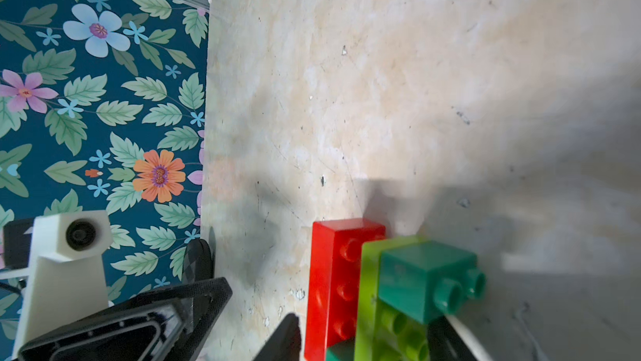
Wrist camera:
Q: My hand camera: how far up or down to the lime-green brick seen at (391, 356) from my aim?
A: Shift 0.8 cm down to line up.
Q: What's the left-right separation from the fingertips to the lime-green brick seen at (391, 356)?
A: Best guess: 1.2 cm right.
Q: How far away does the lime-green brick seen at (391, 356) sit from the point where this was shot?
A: It's 9.5 cm away.
